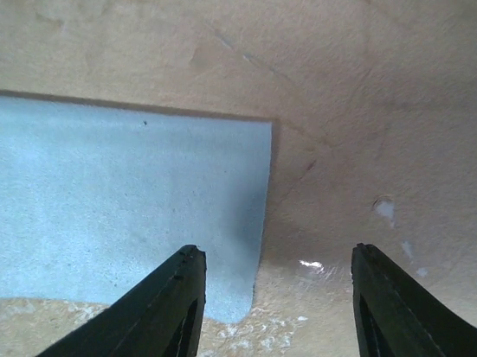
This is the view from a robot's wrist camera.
TCP aim correction toward the light blue cloth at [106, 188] (centimeters; count left and up as positive) ... +6, +1
camera-to-light blue cloth distance (centimeters) ... 11
